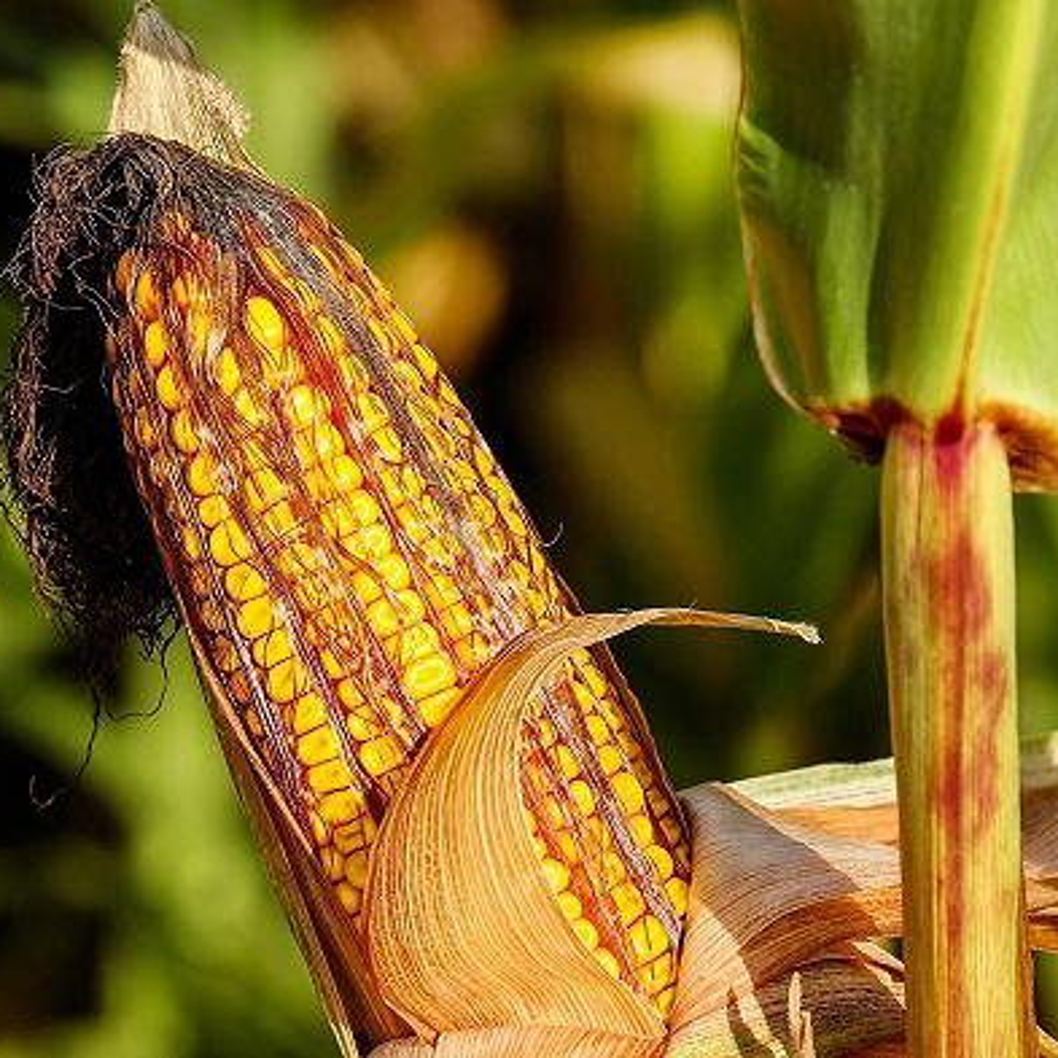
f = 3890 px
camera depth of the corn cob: 0.638 m
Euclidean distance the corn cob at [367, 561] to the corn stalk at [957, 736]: 0.103 m
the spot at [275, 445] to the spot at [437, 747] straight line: 0.056 m
